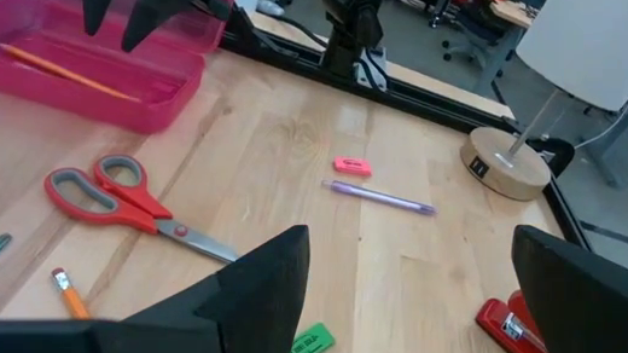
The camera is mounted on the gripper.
Putting the orange pencil seen at (71, 297) and the pen seen at (342, 187) in a lunchbox without changing their sideways order in the image, on which side does the orange pencil seen at (71, 297) end up: right or left?
Options: right | left
left
If someone said the camera shows the orange pencil seen at (71, 297) on the gripper's right, would you disagree or agree?
Options: agree | disagree
disagree
Would it be a mistake to say the orange pencil seen at (71, 297) is farther from the camera than the pen seen at (342, 187)?
Options: no | yes
yes
Ranked by vertical place in the image, with rank 1 nearest the top edge, which of the pen seen at (342, 187) or the orange pencil seen at (71, 297) has the higher-numbered rank?
Options: the orange pencil | the pen
the orange pencil
